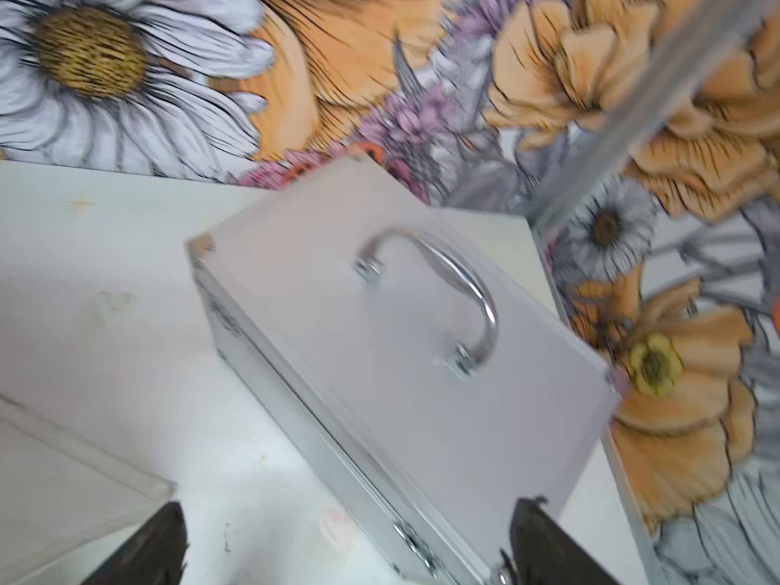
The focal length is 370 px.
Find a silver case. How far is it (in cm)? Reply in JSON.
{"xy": [371, 362], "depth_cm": 21.7}
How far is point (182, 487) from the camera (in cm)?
30.5
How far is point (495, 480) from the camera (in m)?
0.197
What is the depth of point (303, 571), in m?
0.296
